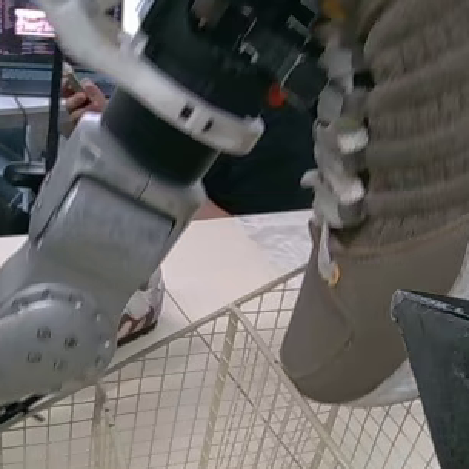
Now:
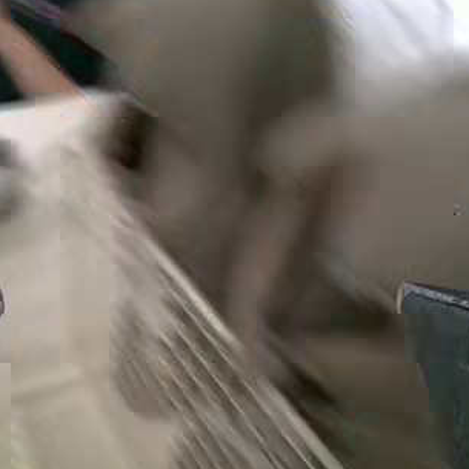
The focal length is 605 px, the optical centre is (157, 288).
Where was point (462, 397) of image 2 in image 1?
on the gripper
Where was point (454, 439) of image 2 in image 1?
on the gripper
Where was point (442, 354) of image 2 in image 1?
on the gripper
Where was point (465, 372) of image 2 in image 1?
on the gripper
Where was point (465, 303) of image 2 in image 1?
on the gripper
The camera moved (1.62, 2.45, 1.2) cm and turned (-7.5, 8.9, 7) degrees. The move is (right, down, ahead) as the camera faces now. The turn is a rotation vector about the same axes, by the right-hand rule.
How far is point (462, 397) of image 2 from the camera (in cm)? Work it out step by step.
Same point in image 1: it moves with the camera, so can't triangulate
Depth ≈ 8.4 cm
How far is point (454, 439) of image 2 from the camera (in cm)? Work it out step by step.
Same point in image 1: it moves with the camera, so can't triangulate
Depth ≈ 8.7 cm
